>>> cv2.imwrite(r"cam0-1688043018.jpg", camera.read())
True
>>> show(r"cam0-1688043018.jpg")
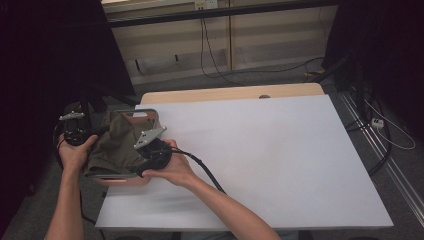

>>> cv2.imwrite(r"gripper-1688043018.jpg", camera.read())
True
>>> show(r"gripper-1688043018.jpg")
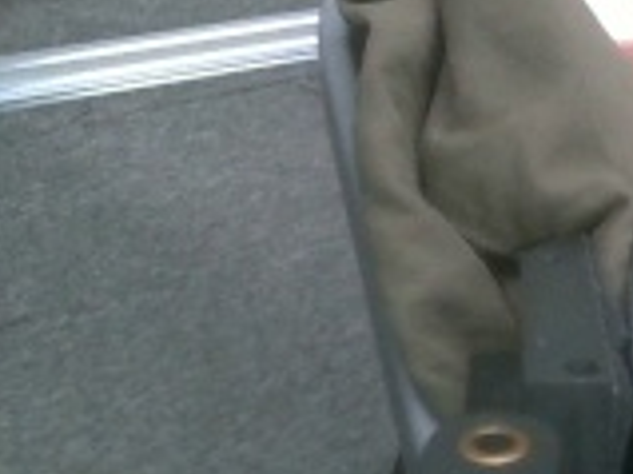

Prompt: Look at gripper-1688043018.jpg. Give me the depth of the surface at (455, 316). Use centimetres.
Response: 9.7 cm

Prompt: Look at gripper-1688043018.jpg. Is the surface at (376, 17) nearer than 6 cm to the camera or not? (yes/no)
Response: No

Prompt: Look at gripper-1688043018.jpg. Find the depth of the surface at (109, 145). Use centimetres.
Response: 112.0 cm

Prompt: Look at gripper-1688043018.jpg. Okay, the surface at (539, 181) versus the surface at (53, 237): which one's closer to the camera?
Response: The surface at (539, 181)

